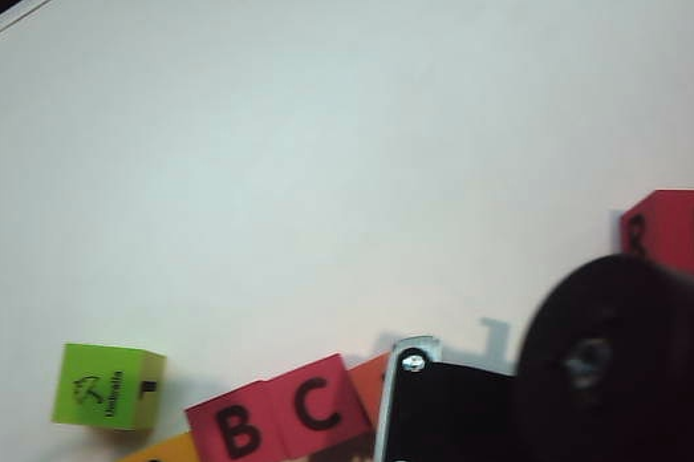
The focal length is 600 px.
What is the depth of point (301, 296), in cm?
42.6
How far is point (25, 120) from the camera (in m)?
0.48
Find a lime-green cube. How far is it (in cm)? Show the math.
Pixel: (109, 385)
Endpoints: (59, 381), (160, 393)
Apparent span = √((160 − 59)² + (393 − 381)²) = 102 px
Real span ≈ 6.6 cm
Distance = focal length × real span / apparent span = 600 × 6.6 / 102 = 38.8 cm
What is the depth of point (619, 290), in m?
0.17
